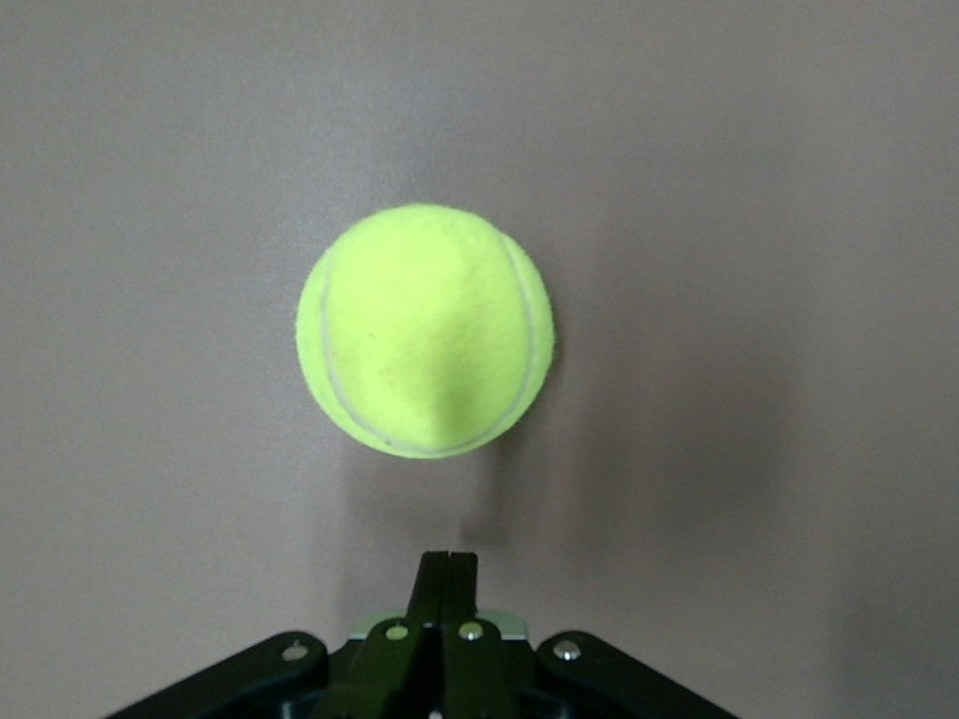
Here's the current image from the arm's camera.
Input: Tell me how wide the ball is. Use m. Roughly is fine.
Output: I'd estimate 0.06 meters.
